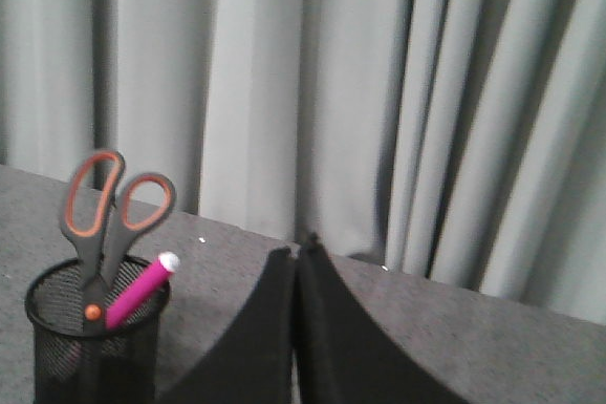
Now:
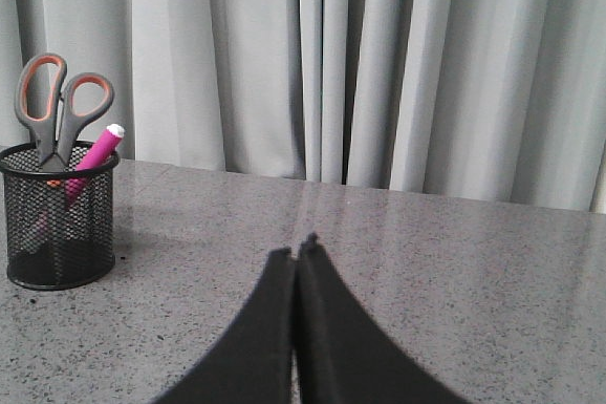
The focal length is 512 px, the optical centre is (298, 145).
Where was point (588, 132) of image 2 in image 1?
out of view
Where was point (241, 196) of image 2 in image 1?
hidden
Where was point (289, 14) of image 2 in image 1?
[385, 74]
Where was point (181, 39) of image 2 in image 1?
[259, 97]
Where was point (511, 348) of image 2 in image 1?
out of view
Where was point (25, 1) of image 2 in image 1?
[97, 36]
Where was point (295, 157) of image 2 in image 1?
[374, 234]
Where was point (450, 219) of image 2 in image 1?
[565, 360]
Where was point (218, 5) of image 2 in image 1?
[303, 58]
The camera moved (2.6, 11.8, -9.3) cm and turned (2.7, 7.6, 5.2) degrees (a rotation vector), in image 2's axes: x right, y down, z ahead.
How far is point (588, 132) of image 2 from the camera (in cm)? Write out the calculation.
In image 1: out of view, so can't triangulate
Depth by eye ≈ 64.8 cm
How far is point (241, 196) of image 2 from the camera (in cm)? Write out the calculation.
In image 1: hidden, so can't triangulate
Depth by eye ≈ 62.4 cm
